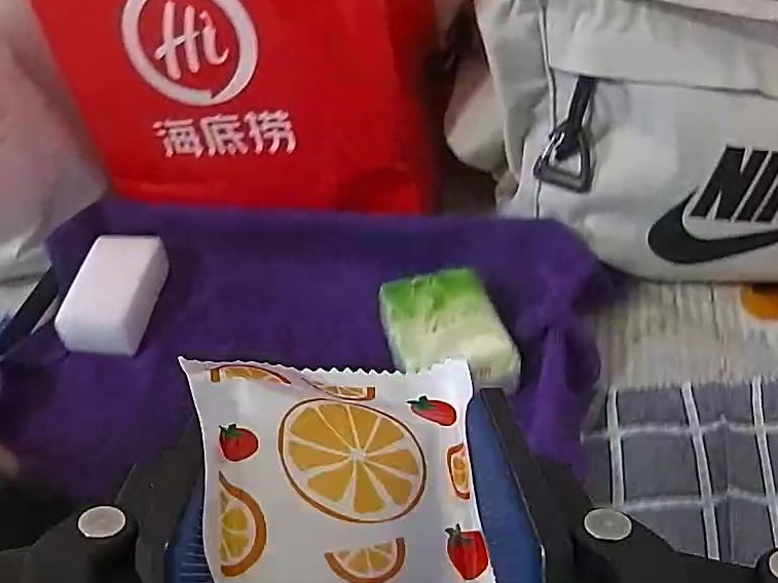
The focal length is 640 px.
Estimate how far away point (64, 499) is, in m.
0.273
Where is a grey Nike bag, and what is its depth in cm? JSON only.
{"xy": [715, 124], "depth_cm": 27.5}
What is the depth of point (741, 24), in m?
0.259
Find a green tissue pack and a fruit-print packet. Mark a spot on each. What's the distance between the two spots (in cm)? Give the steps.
Green tissue pack: at (442, 314), depth ≈ 31.5 cm
Fruit-print packet: at (339, 486), depth ≈ 9.8 cm
Offset across the image ≈ 4.6 cm
Depth offset = 31.5 − 9.8 = 21.7 cm
Total distance = √(offset across the image² + depth offset²) = √(4.6² + 21.7²) = 22.2 cm
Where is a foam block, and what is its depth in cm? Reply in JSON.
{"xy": [111, 301], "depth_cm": 36.6}
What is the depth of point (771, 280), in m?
0.315
